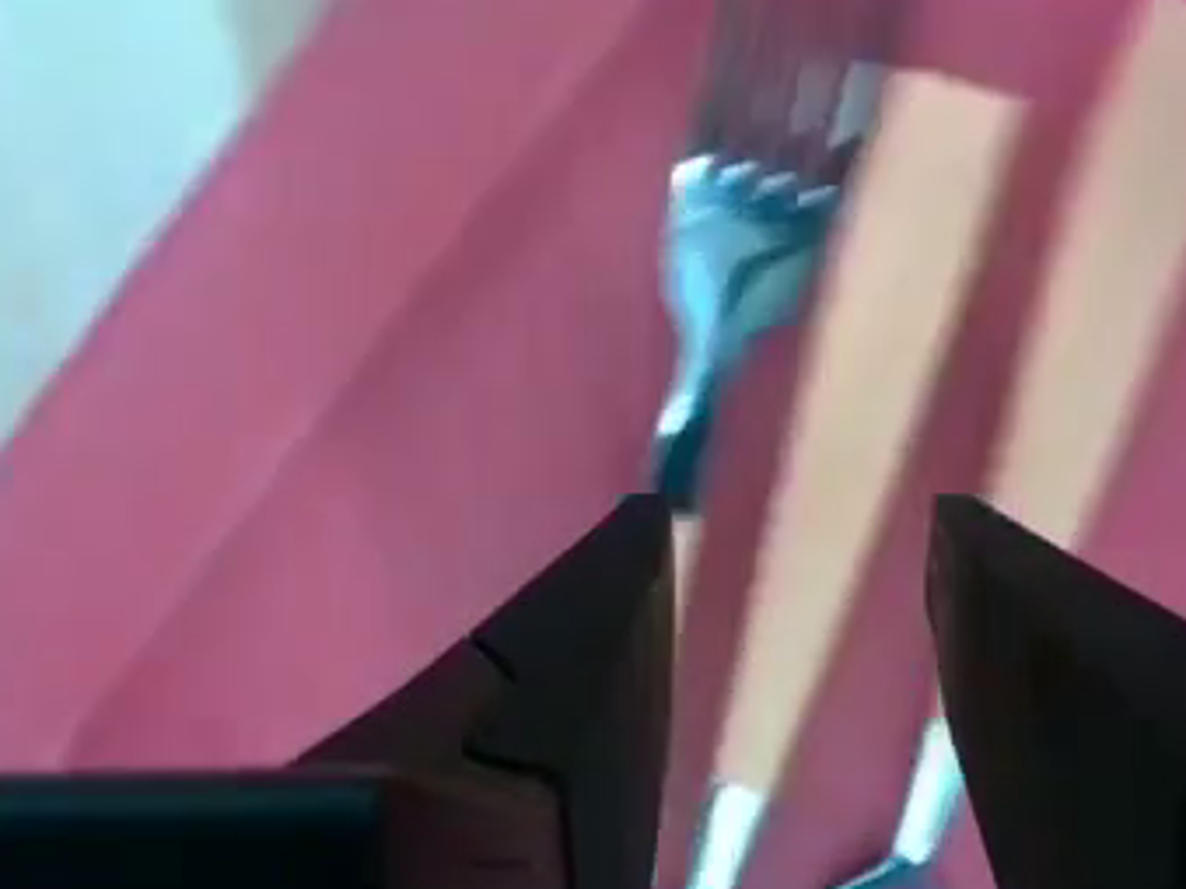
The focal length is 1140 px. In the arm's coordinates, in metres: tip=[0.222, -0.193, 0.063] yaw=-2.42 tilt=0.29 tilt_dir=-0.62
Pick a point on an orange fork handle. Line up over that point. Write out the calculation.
Orange fork handle: pixel (844, 411)
Going straight down, the gripper lands at: (794, 452)
Error right in the image: about 0.008 m
Error up in the image: about 0.006 m
Image right, in the arm's axes = (cos(yaw), sin(yaw)) = (cos(-2.42), sin(-2.42)) = (-0.751, -0.661)
Image up, in the arm's axes = (-sin(yaw), cos(yaw)) = (0.661, -0.751)
Move = error right * image right + error up * image up = 0.008 * (-0.751, -0.661) + 0.006 * (0.661, -0.751) = (-0.002, -0.010) m
Goal = tip + move = (0.222, -0.193) + (-0.002, -0.010) = (0.220, -0.203) m
Distance to move = sqrt((-0.002)^2 + (-0.010)^2) = 0.010 m
Lined up already (within 0.02 m)? 0.010 < 0.02, so yes
